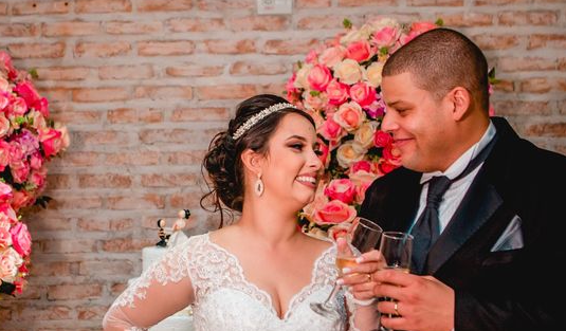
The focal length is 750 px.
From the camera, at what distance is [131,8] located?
355cm

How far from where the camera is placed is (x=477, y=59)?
231 cm

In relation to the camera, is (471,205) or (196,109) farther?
(196,109)

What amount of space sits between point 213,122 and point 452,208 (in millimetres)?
1577

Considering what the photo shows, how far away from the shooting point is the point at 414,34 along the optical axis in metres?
2.90

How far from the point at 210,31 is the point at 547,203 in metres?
1.94

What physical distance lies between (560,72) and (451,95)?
5.33 ft

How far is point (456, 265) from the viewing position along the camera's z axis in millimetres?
2174

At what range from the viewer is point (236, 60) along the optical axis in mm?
3578

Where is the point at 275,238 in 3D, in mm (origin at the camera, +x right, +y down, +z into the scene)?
(-25, 231, 2390)

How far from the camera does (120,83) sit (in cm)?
355

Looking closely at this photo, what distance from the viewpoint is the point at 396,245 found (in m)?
1.92

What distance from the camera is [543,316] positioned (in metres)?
2.07

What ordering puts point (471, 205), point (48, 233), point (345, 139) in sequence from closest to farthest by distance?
point (471, 205) < point (345, 139) < point (48, 233)

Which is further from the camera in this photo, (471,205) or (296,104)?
(296,104)

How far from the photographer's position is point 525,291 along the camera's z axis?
2131mm

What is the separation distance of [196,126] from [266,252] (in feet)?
4.43

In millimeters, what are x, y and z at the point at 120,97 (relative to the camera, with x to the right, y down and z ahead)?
(-783, -326, 3555)

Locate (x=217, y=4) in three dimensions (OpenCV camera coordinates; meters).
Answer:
(-0.31, -0.77, 3.57)

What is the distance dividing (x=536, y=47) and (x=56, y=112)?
2.30 metres

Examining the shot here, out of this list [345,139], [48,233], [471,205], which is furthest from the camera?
[48,233]

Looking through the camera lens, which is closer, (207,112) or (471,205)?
(471,205)

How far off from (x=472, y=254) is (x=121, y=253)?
192 cm
